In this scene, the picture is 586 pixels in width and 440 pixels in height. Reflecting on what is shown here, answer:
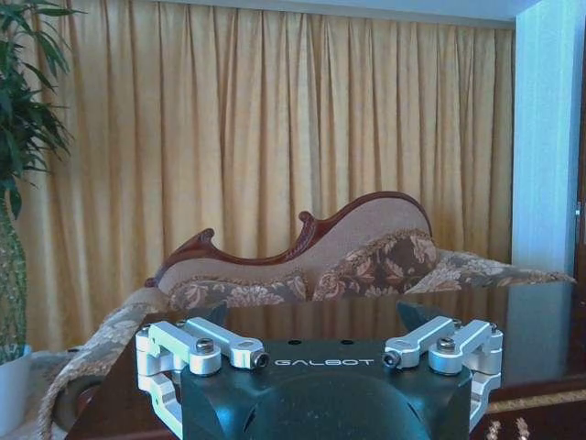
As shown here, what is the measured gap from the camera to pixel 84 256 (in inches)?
91.18

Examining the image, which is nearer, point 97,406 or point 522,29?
point 97,406

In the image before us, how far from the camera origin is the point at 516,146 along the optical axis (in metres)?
2.484

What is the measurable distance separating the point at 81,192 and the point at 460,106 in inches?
111.92

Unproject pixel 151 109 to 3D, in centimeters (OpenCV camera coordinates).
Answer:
(-94.7, -76.1, 238.0)

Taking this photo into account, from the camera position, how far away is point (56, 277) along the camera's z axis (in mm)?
2304

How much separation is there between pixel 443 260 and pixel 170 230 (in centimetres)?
174.8

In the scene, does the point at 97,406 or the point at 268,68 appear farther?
the point at 268,68

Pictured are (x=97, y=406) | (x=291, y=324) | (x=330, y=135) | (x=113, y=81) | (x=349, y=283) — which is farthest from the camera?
(x=330, y=135)

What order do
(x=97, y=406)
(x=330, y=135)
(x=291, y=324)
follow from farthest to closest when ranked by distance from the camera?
1. (x=330, y=135)
2. (x=291, y=324)
3. (x=97, y=406)

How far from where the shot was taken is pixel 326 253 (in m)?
2.082

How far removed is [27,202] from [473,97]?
330.3 centimetres

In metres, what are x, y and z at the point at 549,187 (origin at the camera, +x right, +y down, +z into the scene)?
(1.593, -0.232, 2.235)

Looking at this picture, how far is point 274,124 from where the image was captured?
8.392 feet

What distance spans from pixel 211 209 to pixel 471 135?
2.138 m

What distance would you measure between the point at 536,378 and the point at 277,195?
215.1 cm

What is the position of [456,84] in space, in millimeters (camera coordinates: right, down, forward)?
(1283, -1107, 2844)

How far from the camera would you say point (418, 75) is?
109.18 inches

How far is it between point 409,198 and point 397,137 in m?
0.762

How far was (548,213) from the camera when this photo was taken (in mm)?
2249

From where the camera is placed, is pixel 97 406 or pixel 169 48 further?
pixel 169 48

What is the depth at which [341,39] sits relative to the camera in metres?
2.617

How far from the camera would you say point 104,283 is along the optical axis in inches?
94.71
